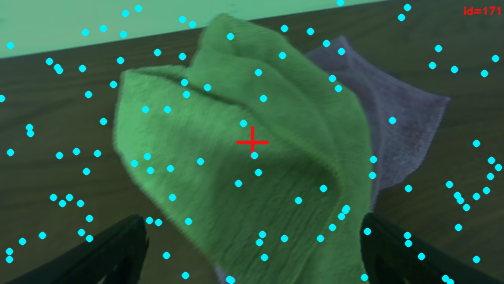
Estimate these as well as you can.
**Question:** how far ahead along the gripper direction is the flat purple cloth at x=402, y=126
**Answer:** roughly 11.3cm

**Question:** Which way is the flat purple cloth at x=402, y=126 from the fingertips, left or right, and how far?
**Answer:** 11.7cm to the right

